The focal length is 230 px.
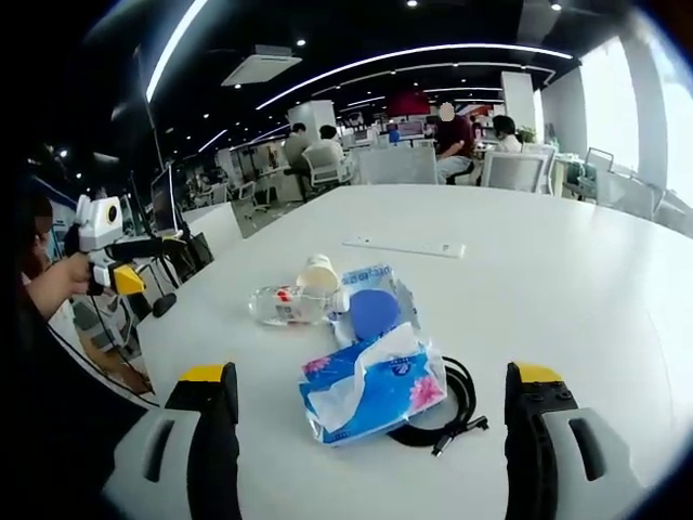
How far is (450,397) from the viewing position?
0.22m

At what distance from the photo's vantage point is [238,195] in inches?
168.29

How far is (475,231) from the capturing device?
1.831 ft

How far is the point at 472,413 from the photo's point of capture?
18.9 cm

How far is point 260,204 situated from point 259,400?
4.79m

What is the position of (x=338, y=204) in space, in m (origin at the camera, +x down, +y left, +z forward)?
(-0.257, 0.130, 0.959)

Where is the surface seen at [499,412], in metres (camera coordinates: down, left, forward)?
(0.167, -0.148, 0.187)

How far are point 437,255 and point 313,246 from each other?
33.6cm

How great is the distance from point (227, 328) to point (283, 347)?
15.1cm

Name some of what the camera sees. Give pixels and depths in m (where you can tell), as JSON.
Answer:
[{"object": "blue tissue pack", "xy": [370, 382], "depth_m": 0.207}, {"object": "plastic bag", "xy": [405, 298], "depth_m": 0.360}, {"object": "pale cup", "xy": [319, 273], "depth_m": 0.393}, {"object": "black cable", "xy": [455, 402]}, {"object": "clear plastic bottle", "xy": [284, 302]}, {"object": "white table", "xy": [562, 282], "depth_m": 0.330}]

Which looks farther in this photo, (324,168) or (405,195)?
(324,168)

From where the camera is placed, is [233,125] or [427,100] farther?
[233,125]

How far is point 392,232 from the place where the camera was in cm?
61.9

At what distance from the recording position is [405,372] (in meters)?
0.21

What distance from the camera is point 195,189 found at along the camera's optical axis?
163.77 inches

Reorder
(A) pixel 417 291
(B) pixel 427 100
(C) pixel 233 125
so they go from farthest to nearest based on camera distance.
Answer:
(C) pixel 233 125
(B) pixel 427 100
(A) pixel 417 291

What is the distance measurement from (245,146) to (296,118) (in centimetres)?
152.0

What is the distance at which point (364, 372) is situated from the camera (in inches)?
7.81
